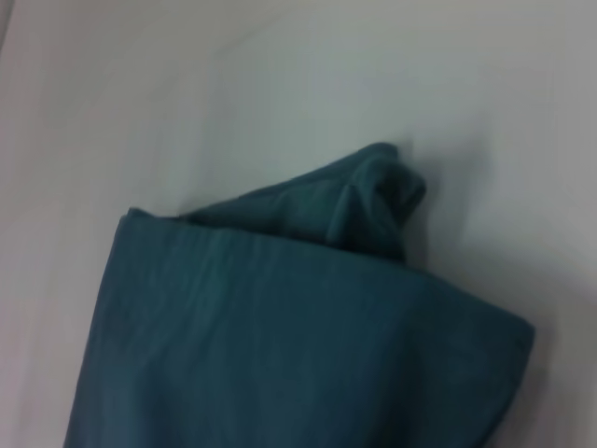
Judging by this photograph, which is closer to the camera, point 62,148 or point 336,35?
point 336,35

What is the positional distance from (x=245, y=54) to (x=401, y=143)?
18.2 centimetres

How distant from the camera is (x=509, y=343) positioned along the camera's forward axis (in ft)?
0.688

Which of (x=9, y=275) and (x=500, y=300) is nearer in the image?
(x=500, y=300)

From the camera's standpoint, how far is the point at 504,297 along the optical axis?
0.230 m

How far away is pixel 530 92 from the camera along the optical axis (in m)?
0.251

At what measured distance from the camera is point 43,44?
0.787 m

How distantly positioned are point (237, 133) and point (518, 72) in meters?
0.201

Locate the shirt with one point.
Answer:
[280, 327]

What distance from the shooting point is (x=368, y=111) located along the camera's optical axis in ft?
1.037

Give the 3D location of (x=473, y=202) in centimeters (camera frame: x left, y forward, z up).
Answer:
(-7.5, 25.3, 1.0)

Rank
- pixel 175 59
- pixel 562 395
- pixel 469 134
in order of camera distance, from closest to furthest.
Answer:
pixel 562 395 < pixel 469 134 < pixel 175 59

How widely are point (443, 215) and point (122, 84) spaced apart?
40.7 cm

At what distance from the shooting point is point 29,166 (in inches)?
26.58

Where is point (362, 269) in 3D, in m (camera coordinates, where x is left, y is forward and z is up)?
(-0.023, 0.226, -0.018)

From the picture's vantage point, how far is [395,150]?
0.953ft

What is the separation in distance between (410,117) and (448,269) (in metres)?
0.087

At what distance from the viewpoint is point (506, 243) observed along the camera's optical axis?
237 millimetres
